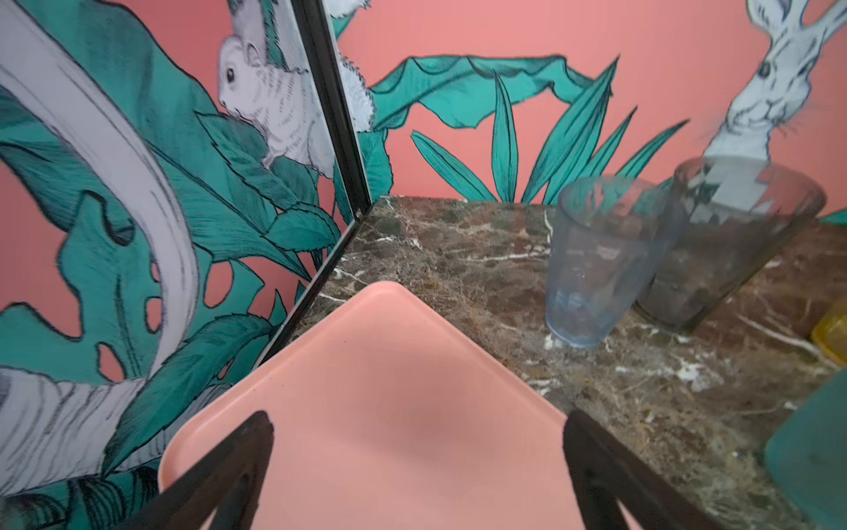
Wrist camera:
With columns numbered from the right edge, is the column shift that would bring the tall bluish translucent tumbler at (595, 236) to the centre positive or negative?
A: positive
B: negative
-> A
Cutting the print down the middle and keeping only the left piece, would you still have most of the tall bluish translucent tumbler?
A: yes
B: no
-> B
